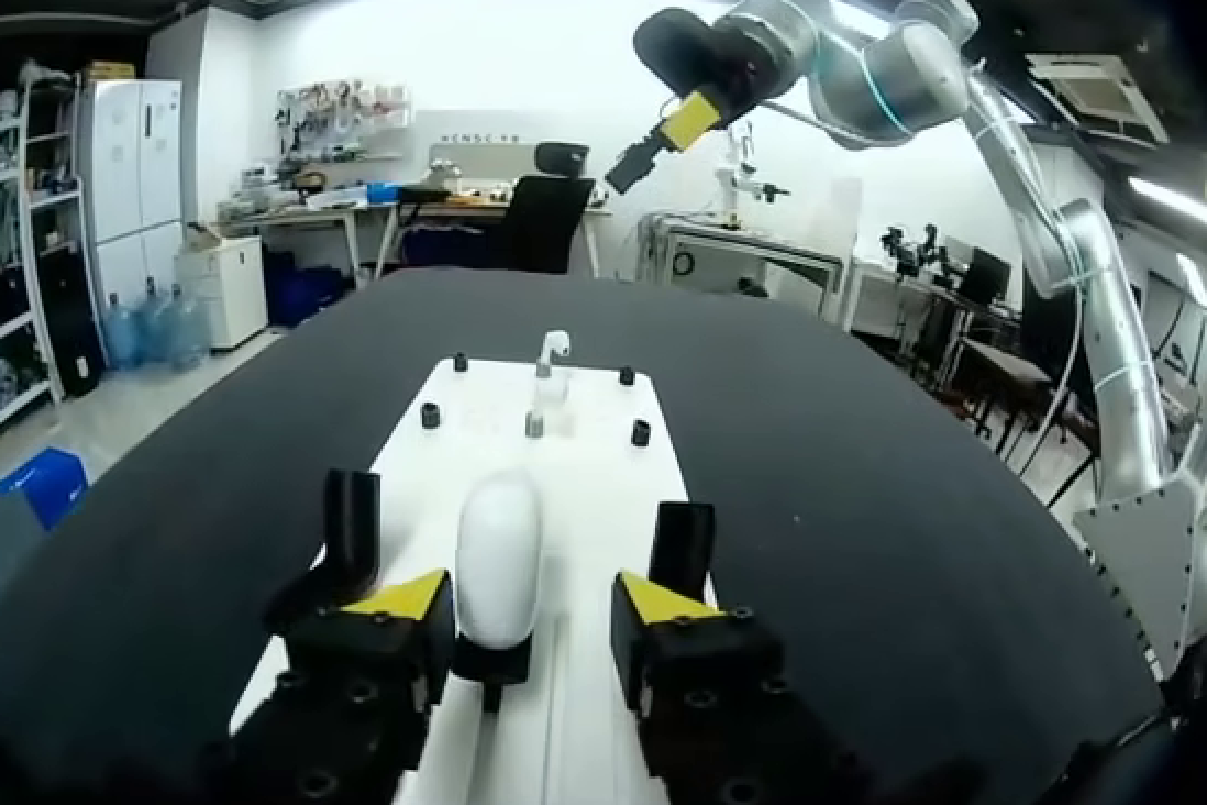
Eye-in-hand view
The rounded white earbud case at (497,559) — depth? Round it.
~11 centimeters.
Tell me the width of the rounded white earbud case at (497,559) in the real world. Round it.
~2 centimeters.
